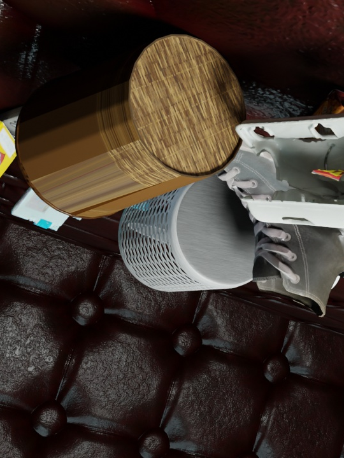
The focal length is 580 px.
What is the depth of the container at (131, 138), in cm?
47.0
